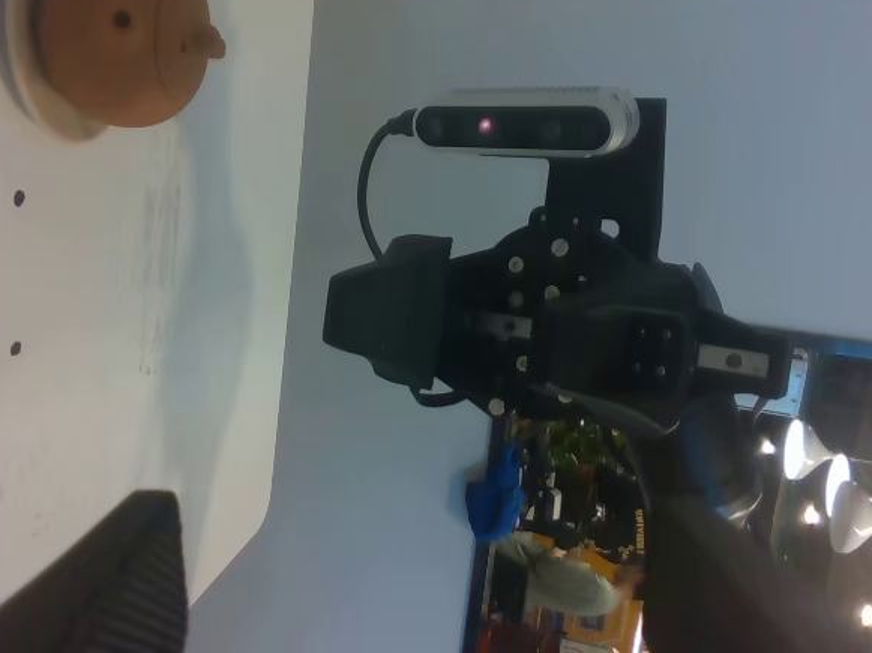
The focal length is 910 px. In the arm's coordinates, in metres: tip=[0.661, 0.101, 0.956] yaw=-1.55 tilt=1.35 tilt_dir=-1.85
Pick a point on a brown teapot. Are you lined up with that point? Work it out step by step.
Brown teapot: at (129, 38)
Going straight down, the gripper lands: left of the image
Gap right in the image ≈ 0.256 m
Gap up in the image ≈ -0.059 m
Image right, in the arm's axes = (cos(yaw), sin(yaw)) = (cos(-1.55), sin(-1.55)) = (0.021, -1.000)
Image up, in the arm's axes = (-sin(yaw), cos(yaw)) = (1.000, 0.021)
Move = gap right · image right + gap up · image up = 0.256 · (0.021, -1.000) + (-0.059) · (1.000, 0.021) = (-0.054, -0.257) m
Goal = tip + move = (0.661, 0.101) + (-0.054, -0.257) = (0.607, -0.156) m
Length of the move = √((-0.054)² + (-0.257)²) = 0.263 m
Lined up (within 0.02 m)? 0.263 ≥ 0.02, so no
